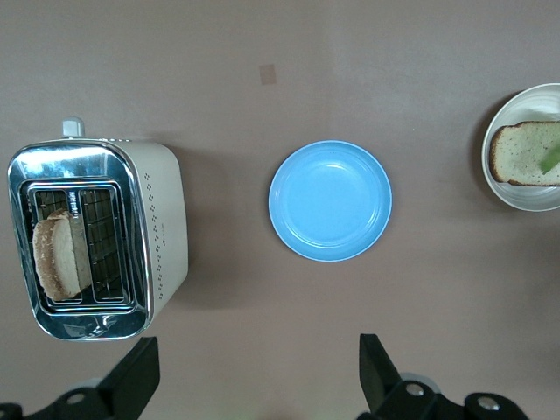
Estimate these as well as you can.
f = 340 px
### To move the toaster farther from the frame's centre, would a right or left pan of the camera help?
right

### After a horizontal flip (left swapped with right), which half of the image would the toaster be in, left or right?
right

